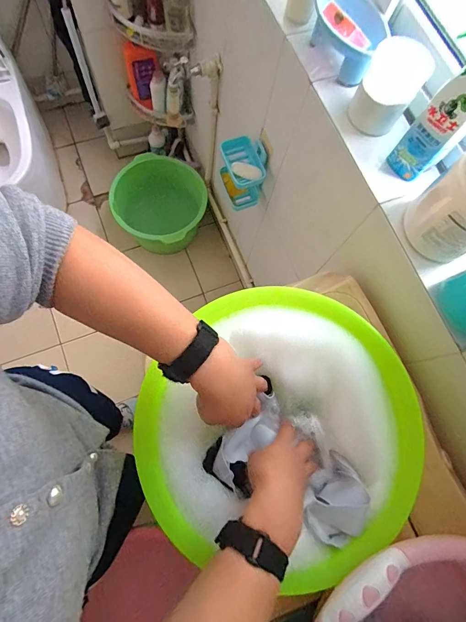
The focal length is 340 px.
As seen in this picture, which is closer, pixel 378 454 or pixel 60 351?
pixel 378 454

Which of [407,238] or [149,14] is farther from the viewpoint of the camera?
[149,14]

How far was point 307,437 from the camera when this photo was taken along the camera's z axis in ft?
1.581

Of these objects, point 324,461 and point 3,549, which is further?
point 324,461

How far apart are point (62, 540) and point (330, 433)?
35.9cm

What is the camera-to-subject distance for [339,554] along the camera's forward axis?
1.342ft

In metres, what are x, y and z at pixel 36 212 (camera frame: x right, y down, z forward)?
(-0.153, -0.077, 0.266)

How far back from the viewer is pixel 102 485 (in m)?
0.407

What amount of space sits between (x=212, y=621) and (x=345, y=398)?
0.300 meters

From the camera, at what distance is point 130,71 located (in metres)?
1.131

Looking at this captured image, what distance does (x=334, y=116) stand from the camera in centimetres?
60.1

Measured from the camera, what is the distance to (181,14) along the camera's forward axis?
3.161 ft

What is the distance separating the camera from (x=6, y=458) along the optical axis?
8.62 inches

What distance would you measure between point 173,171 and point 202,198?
0.147 meters

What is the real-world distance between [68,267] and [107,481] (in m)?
0.275

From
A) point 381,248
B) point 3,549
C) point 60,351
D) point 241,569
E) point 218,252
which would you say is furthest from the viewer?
point 218,252

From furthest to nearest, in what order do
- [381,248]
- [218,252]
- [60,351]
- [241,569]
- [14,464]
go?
[218,252] → [60,351] → [381,248] → [241,569] → [14,464]

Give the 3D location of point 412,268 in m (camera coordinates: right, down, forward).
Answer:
(0.277, -0.066, 0.526)

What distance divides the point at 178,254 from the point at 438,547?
130.4 centimetres

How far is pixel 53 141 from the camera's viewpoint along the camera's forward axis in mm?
1532

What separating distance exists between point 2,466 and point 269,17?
1055mm

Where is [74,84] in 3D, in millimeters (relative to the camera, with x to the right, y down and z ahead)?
(-649, -927, 1400)

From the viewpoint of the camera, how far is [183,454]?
1.467ft
